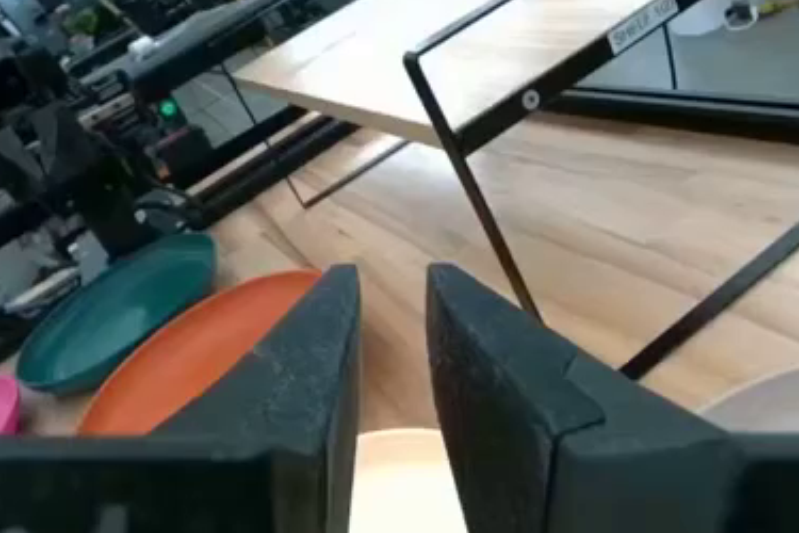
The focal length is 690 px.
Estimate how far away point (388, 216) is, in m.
0.562
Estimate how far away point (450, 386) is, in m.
0.090
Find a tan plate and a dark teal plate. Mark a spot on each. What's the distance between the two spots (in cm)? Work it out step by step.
Tan plate: at (408, 508), depth ≈ 30.1 cm
Dark teal plate: at (156, 282), depth ≈ 65.3 cm
Gap across the image ≈ 20.6 cm
Depth gap = 65.3 - 30.1 = 35.2 cm
Distance = sqrt(gap across the image^2 + depth gap^2) = sqrt(20.6^2 + 35.2^2) = 40.8 cm
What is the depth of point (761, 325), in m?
0.299
